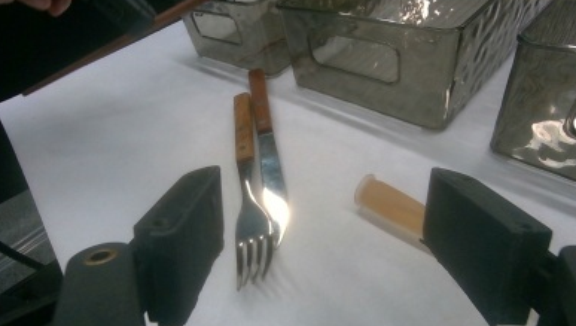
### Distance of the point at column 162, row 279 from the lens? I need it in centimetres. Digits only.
6.8

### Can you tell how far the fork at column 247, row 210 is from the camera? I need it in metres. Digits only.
0.210

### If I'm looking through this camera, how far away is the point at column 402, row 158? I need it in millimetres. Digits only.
223

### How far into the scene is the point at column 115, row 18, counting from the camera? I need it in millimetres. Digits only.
259

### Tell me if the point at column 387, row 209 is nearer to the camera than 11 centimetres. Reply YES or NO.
NO

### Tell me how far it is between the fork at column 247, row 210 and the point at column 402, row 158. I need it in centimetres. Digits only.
11.1

